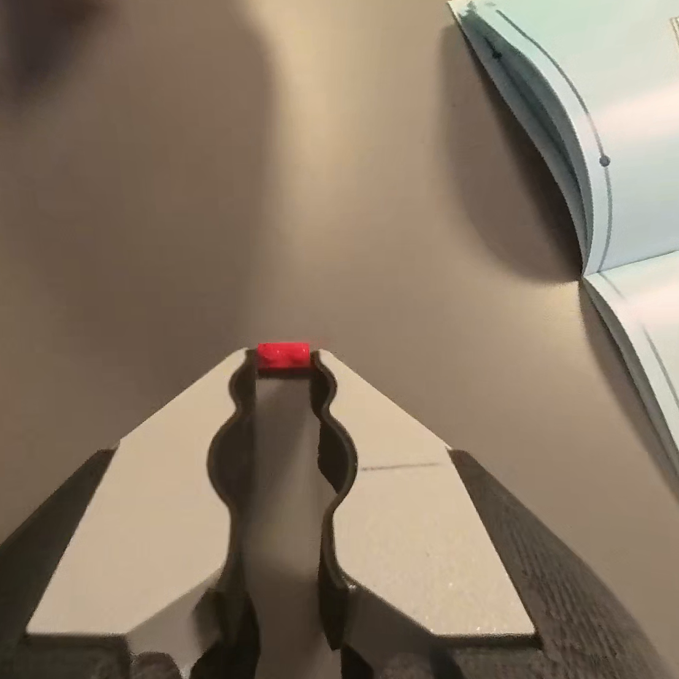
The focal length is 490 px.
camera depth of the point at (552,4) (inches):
8
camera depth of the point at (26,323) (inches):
6
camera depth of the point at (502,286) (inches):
7
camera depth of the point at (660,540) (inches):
6
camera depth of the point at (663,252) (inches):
7
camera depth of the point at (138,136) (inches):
7
